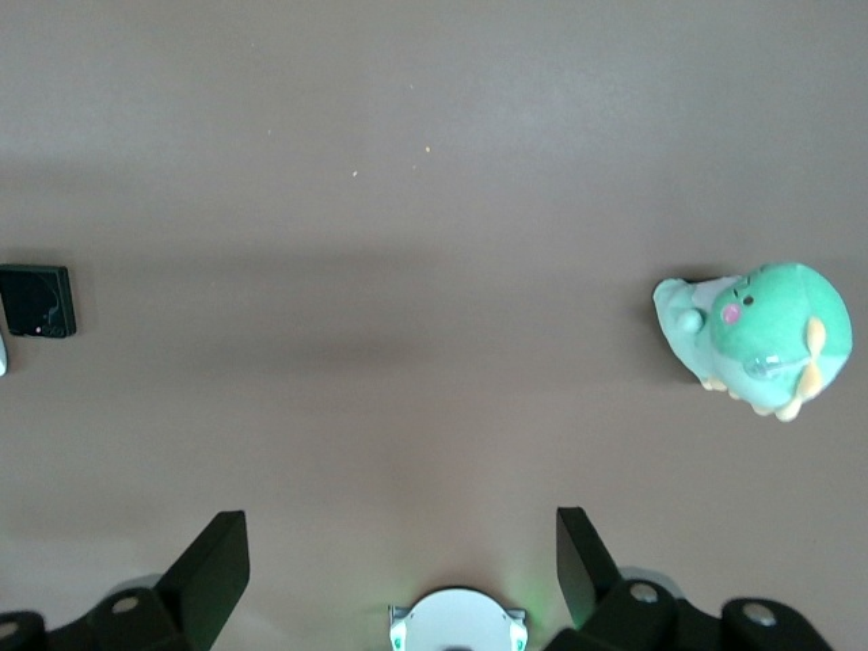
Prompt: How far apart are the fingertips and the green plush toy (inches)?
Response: Around 15.1 inches, I'd say.

